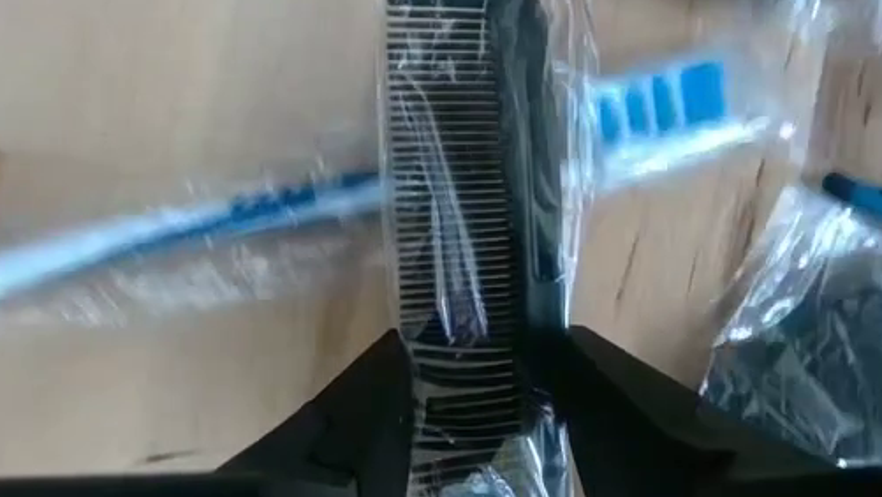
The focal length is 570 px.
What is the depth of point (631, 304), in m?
0.118
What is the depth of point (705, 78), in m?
0.105
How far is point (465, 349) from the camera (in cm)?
9.9
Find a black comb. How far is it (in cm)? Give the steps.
Location: (476, 147)
Endpoints: (395, 271), (561, 269)
Span in the image = sqrt((561 - 395)^2 + (271 - 269)^2) = 166 px
True span: about 3.0 cm
Depth = focal length * true span / span in the image = 570 * 3.0 / 166 = 10.3 cm
